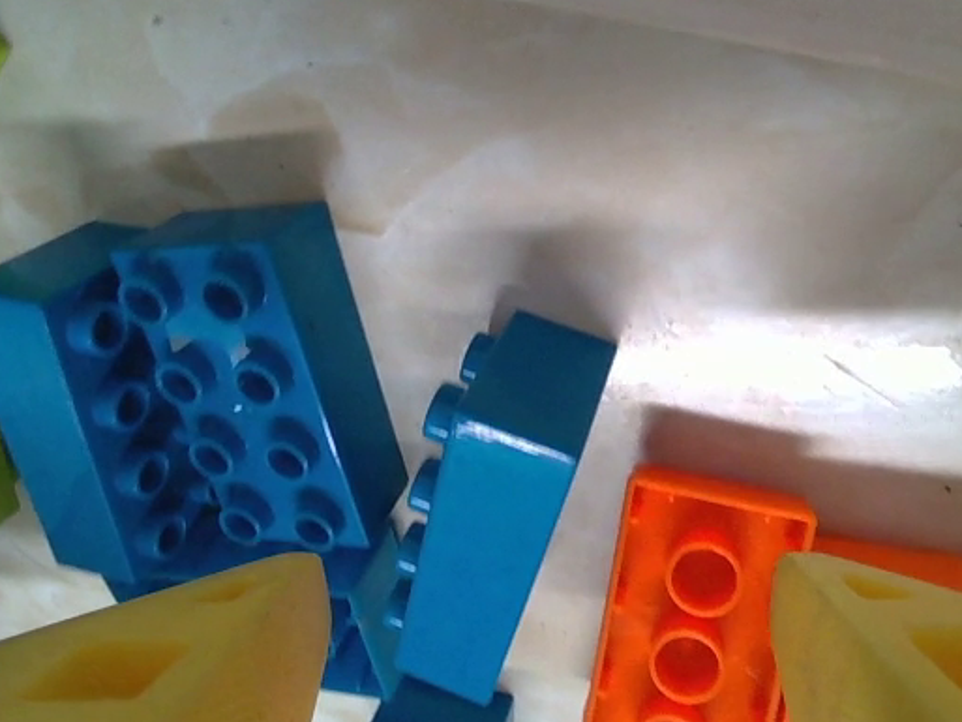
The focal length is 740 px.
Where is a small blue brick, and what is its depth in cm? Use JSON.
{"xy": [514, 428], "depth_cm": 10.4}
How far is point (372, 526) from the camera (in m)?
0.142
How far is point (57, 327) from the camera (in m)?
0.119
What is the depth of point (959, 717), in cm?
5.6
